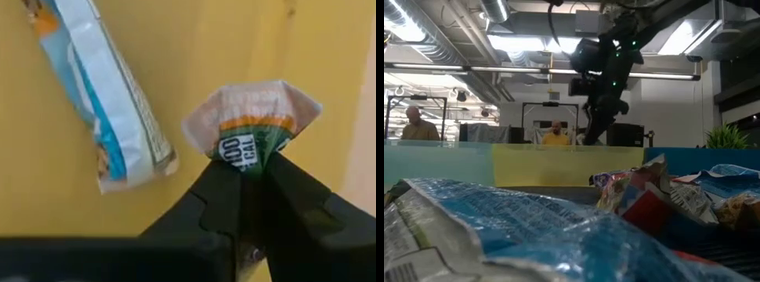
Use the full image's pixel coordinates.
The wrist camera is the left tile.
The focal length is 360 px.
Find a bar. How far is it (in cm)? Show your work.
Position in the image: (253, 119)
Edges: (221, 88), (279, 149)
Span in pixels = √((279 - 221)² + (149 - 88)²) = 84 px
Real span ≈ 2.2 cm
Depth = focal length · real span / span in pixels = 360 · 2.2 / 84 = 9.4 cm
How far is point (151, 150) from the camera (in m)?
0.169
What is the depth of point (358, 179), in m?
0.205
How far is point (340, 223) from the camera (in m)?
0.060
